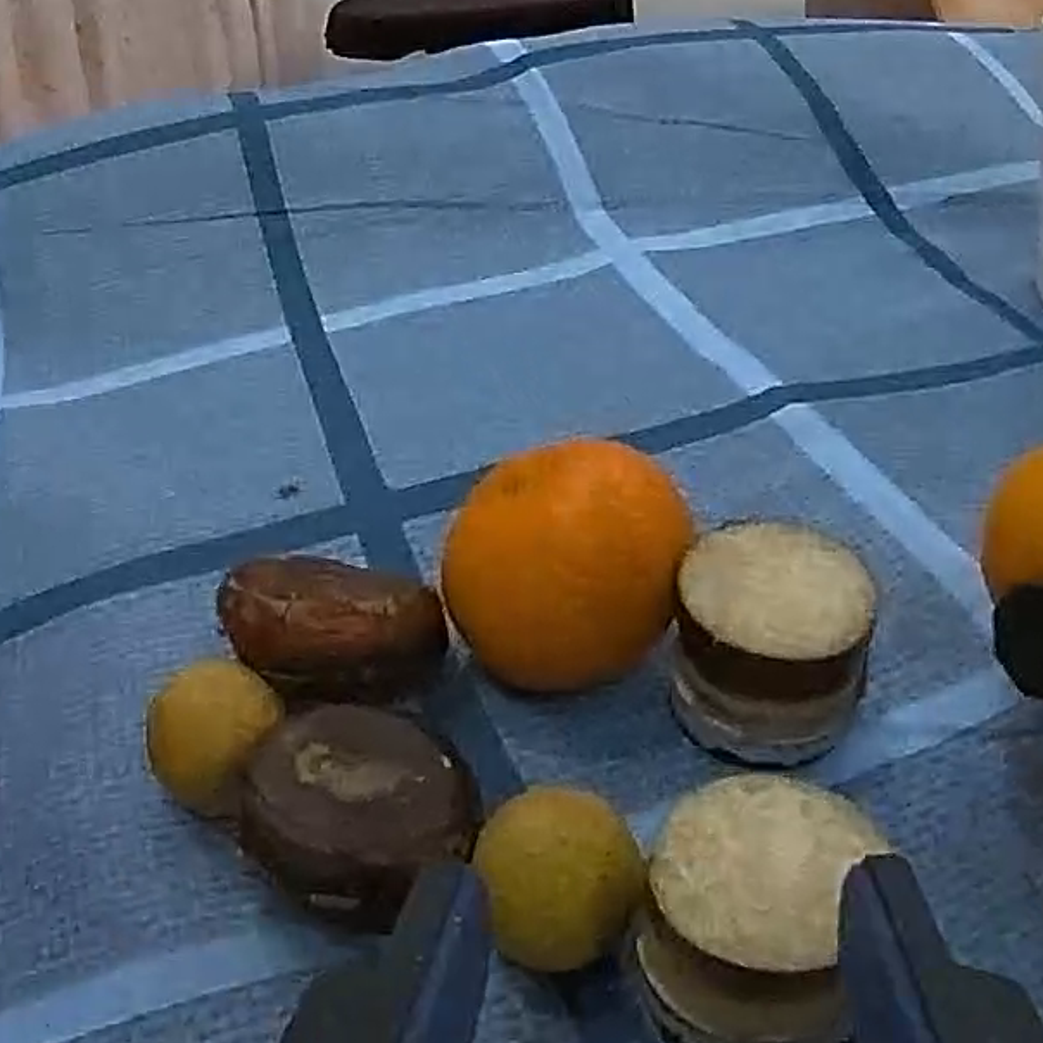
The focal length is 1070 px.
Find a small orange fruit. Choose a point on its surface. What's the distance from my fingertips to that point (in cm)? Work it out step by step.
Where the fingertips would meet: pixel (653, 889), depth ~ 13.1 cm
Small orange fruit: pixel (562, 555), depth ~ 17.6 cm
Forward = object depth - fingertip depth = 17.6 - 13.1 = 4.5 cm
Right of the fingertips ~ -1.5 cm
Down from the fingertips ~ -4.4 cm
Distance = sqrt(forward**2 + right**2 + down**2) = sqrt(4.5**2 + (-1.5)**2 + (-4.4)**2) = 6.5 cm
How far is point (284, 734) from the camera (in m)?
0.154
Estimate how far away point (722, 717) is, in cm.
17.6
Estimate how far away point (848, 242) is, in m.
0.344
